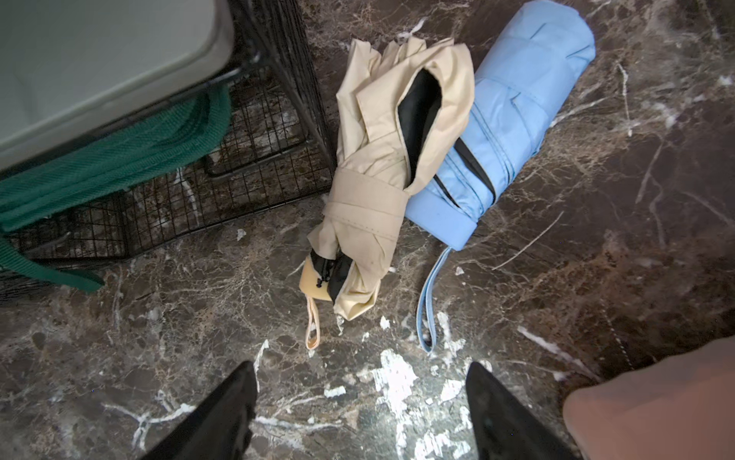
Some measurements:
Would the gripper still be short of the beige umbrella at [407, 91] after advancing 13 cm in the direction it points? No
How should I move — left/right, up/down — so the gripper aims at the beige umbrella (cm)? 2.6 cm right, then 8.7 cm up
